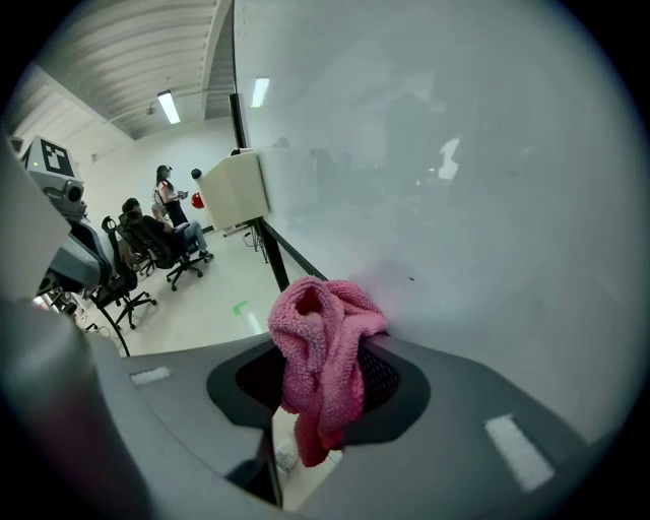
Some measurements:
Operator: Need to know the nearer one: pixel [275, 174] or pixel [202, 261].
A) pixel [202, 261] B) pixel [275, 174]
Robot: B
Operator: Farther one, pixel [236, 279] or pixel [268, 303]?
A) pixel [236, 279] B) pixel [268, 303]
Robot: A
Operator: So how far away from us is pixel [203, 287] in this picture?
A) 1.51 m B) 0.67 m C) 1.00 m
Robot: A
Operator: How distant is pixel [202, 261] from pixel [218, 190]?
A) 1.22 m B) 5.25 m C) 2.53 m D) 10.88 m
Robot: C
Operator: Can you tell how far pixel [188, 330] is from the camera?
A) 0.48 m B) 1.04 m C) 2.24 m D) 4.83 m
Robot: B
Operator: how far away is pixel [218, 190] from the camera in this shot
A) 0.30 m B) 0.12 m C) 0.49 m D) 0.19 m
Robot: D
